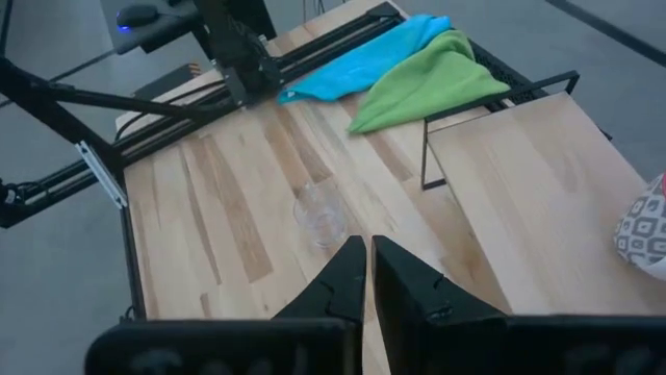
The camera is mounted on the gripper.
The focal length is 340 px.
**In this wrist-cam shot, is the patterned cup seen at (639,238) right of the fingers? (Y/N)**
Y

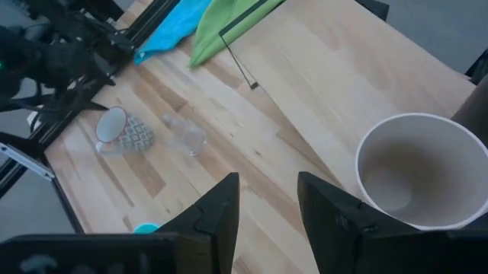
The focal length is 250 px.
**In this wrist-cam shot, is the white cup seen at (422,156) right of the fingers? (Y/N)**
Y

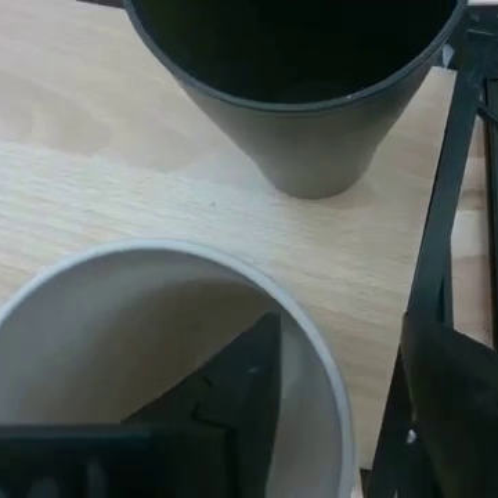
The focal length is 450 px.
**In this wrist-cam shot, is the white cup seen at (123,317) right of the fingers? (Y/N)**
N

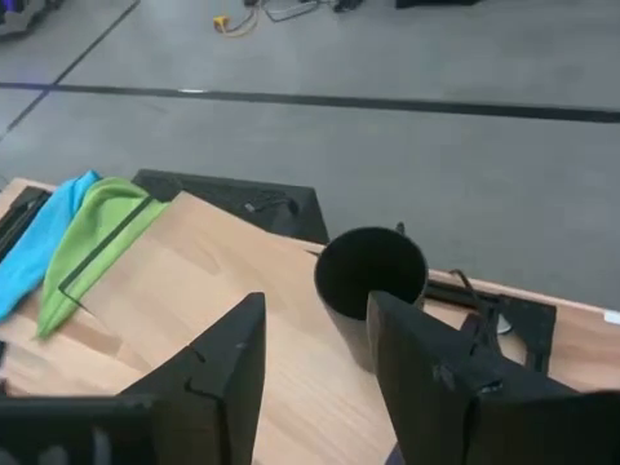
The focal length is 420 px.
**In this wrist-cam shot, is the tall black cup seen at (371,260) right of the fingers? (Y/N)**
Y

